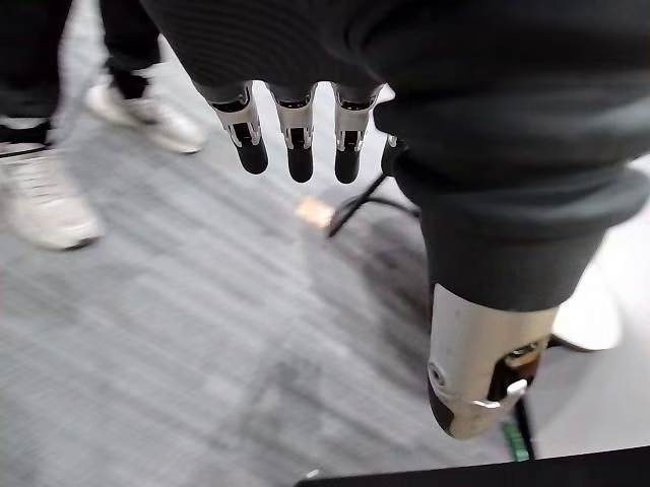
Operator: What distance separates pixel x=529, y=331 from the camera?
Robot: 9.7 cm.
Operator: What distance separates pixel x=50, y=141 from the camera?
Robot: 60.1 cm.
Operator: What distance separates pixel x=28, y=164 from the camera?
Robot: 57.2 cm.
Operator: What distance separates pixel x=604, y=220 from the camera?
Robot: 6.2 cm.
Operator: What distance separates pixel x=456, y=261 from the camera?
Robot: 8.0 cm.
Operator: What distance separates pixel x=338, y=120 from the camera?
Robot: 14.7 cm.
